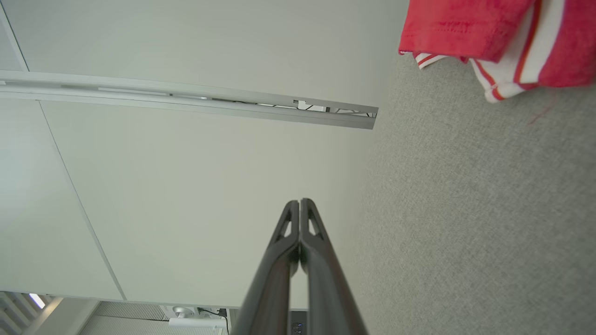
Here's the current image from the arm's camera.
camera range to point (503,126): 14.3 cm
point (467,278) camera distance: 16.0 cm
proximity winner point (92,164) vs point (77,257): point (92,164)
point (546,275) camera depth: 11.1 cm
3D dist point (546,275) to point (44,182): 106.9 cm
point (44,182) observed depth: 67.1 cm
